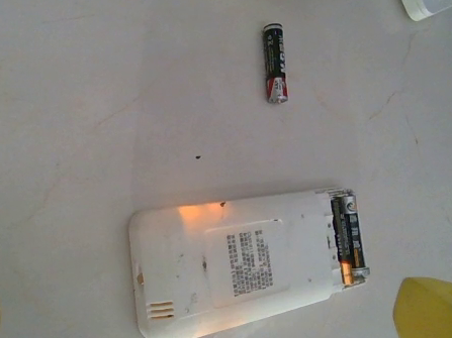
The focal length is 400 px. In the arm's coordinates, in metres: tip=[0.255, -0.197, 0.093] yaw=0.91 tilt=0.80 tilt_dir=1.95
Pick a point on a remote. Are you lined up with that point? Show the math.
Remote: pixel (239, 263)
Going straight down, the gripper lands at: (108, 275)
Gap right in the image ≈ 0.051 m
Gap up in the image ≈ 0.004 m
Image right, in the arm's axes = (cos(yaw), sin(yaw)) = (cos(0.91), sin(0.91)) = (0.614, 0.790)
Image up, in the arm's axes = (-sin(yaw), cos(yaw)) = (-0.790, 0.614)
Move = gap right × image right + gap up × image up = 0.051 × (0.614, 0.790) + 0.004 × (-0.790, 0.614) = (0.028, 0.043) m
Target = tip + move = (0.255, -0.197) + (0.028, 0.043) = (0.283, -0.154) m
Length of the move = √(0.028² + 0.043²) = 0.051 m
Lined up (within 0.02 m)? 0.051 ≥ 0.02, so no
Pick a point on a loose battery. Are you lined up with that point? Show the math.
Loose battery: pixel (274, 63)
Going straight down, the gripper lands at: (108, 275)
Gap right in the image ≈ 0.082 m
Gap up in the image ≈ 0.104 m
Image right, in the arm's axes = (cos(yaw), sin(yaw)) = (cos(0.91), sin(0.91)) = (0.614, 0.790)
Image up, in the arm's axes = (-sin(yaw), cos(yaw)) = (-0.790, 0.614)
Move = gap right × image right + gap up × image up = 0.082 × (0.614, 0.790) + 0.104 × (-0.790, 0.614) = (-0.032, 0.129) m
Target = tip + move = (0.255, -0.197) + (-0.032, 0.129) = (0.223, -0.068) m
Length of the move = √((-0.032)² + 0.129²) = 0.133 m
Lined up (within 0.02 m)? 0.133 ≥ 0.02, so no
